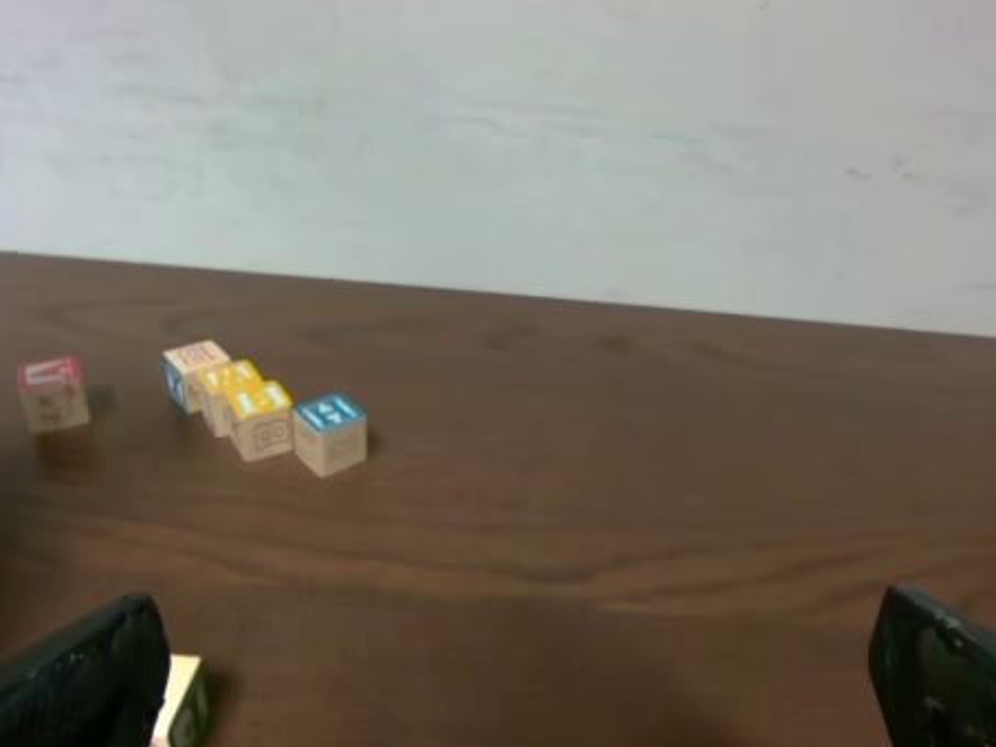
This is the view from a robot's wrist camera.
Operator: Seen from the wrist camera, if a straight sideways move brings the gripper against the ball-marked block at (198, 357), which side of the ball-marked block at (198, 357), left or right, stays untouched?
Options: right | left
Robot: left
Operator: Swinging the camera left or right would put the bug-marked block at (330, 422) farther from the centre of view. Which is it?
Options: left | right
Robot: right
